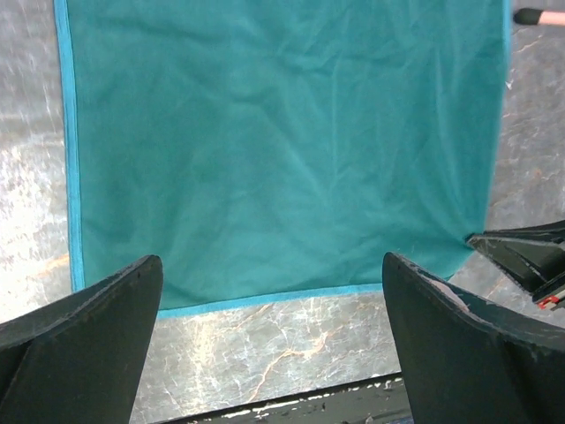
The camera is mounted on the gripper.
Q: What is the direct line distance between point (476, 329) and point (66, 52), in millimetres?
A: 305 millimetres
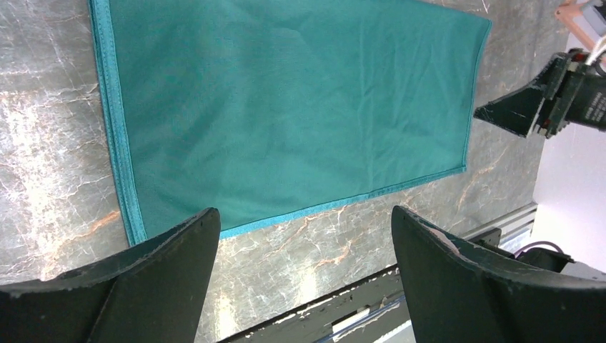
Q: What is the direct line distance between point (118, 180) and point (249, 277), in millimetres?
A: 158 millimetres
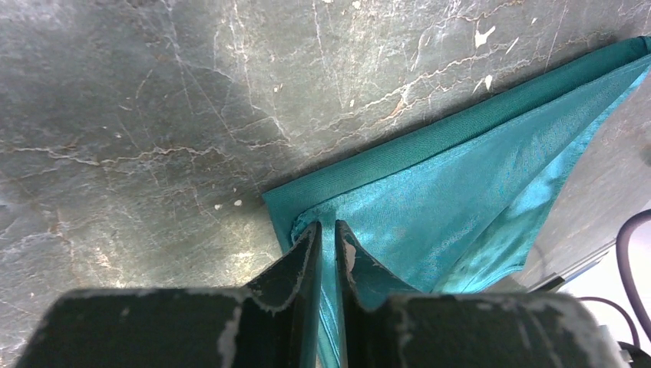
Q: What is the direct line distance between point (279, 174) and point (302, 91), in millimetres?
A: 32 millimetres
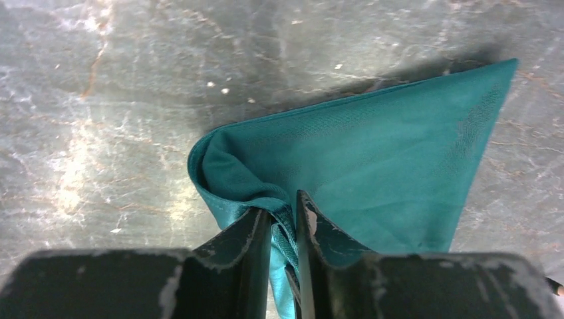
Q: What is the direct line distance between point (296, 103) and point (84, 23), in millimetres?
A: 94 millimetres
